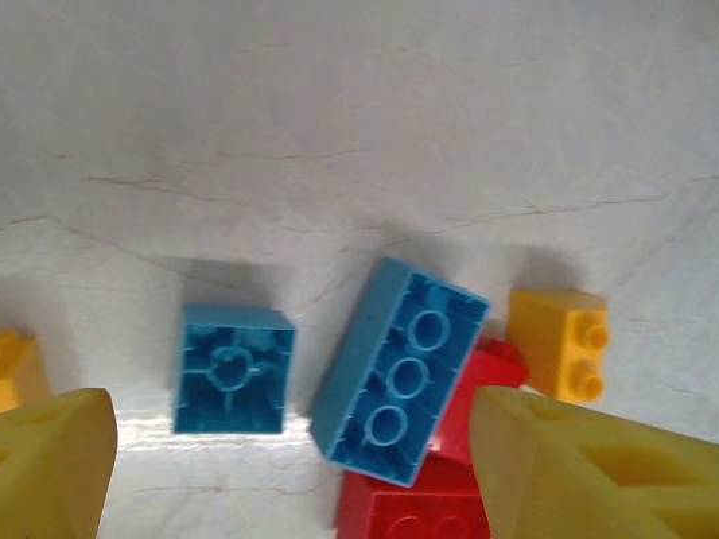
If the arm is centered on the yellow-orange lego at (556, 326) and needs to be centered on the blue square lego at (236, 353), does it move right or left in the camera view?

left

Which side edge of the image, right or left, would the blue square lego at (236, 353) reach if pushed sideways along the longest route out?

right

